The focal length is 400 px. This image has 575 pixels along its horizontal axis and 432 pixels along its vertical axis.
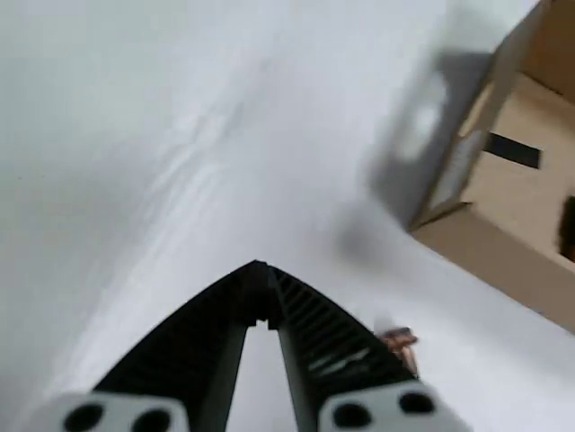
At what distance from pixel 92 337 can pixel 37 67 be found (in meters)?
0.179

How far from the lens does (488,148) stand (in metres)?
0.320

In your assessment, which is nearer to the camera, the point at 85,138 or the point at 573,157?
the point at 85,138

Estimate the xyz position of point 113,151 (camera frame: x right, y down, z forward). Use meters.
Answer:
(-0.111, -0.041, 0.260)

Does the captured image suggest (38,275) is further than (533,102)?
No

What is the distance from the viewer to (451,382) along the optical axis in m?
0.257

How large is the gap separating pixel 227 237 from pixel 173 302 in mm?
51

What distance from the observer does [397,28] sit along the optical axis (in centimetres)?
34.6

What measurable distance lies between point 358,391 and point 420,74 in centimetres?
31.0

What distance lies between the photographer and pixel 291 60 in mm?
313

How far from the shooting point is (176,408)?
0.242 ft

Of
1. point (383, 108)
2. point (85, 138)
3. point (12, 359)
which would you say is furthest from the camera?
point (383, 108)

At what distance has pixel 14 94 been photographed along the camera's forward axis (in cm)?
25.9

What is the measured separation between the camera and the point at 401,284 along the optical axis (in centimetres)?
27.1

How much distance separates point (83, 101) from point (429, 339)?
0.898 ft

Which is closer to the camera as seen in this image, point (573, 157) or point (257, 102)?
point (257, 102)

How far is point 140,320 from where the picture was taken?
0.231 meters

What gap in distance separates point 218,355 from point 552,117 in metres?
0.366

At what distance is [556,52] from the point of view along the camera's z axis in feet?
1.043

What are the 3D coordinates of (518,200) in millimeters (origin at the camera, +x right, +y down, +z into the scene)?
(177, -12, 313)

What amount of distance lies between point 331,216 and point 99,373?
16.6cm

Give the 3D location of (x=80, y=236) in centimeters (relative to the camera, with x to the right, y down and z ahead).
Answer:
(-12.2, 1.2, 23.9)

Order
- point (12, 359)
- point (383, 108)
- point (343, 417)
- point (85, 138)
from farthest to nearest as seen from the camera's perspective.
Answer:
point (383, 108)
point (85, 138)
point (12, 359)
point (343, 417)
